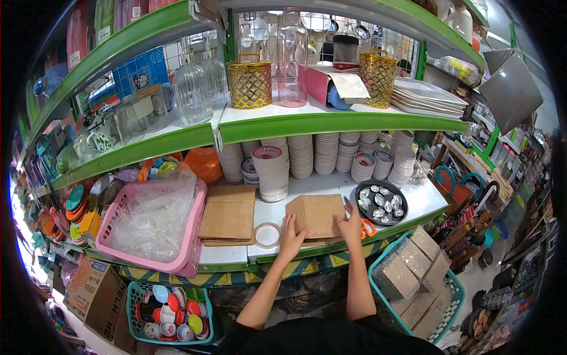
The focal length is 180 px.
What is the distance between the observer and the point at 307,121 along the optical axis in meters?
0.345

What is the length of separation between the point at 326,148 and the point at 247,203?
1.154 feet

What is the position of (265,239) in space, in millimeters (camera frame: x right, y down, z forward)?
(-66, 191, 521)

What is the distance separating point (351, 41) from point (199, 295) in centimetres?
113.6

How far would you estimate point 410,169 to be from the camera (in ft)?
1.997

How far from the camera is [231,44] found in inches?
18.05

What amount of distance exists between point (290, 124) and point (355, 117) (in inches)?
5.61

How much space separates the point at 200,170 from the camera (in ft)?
2.181

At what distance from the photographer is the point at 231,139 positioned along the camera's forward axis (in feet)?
1.118

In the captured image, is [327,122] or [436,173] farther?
[436,173]

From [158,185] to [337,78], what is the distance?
619 millimetres

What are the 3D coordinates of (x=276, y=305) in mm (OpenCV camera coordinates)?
(-86, 961, 1087)

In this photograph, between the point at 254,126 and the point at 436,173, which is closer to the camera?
the point at 254,126

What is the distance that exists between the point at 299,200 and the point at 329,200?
0.324ft

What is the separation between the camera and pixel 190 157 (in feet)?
2.214

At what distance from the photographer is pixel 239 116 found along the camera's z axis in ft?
1.149

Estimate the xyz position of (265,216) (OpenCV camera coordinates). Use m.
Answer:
(-0.073, 0.136, 0.595)

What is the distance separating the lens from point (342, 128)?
1.187ft

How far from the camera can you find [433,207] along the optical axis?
57.3 cm

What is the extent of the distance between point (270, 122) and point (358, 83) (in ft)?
0.673
